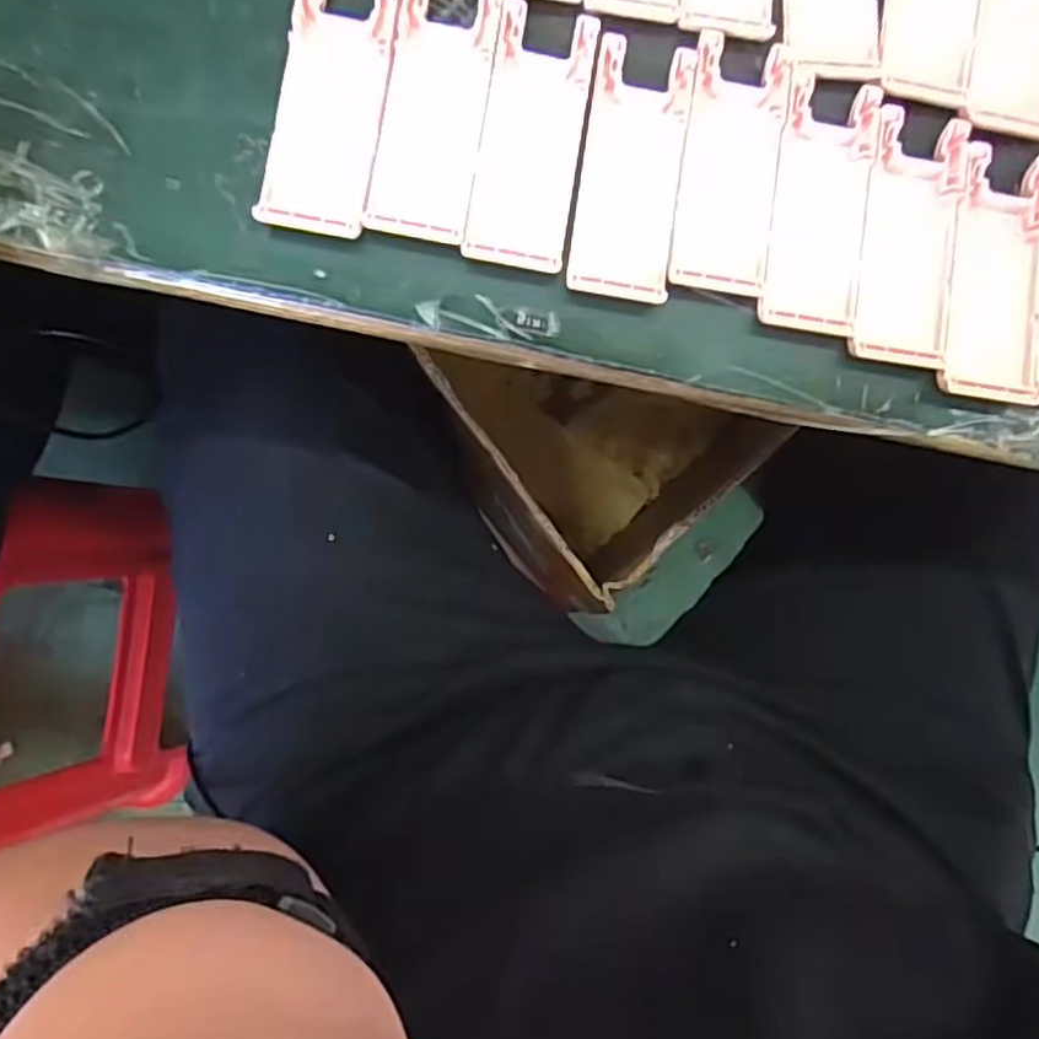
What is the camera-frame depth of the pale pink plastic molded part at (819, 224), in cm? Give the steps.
Edge pixels: (864, 86), (827, 335)
Actual size across the line of sight ≈ 10.3 cm
Size in pixels = √((864 − 827)² + (335 − 86)²) = 252 px
Focal length ≈ 770 px
Distance = focal length × actual size ÷ size in pixels = 770 × 10.3 ÷ 252 = 31.5 cm
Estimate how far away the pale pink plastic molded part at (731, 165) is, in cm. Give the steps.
Edge pixels: (776, 45), (741, 298)
Actual size across the line of sight ≈ 10.3 cm
Size in pixels = √((776 − 741)² + (298 − 45)²) = 255 px
Distance = focal length × actual size ÷ size in pixels = 770 × 10.3 ÷ 255 = 31.1 cm
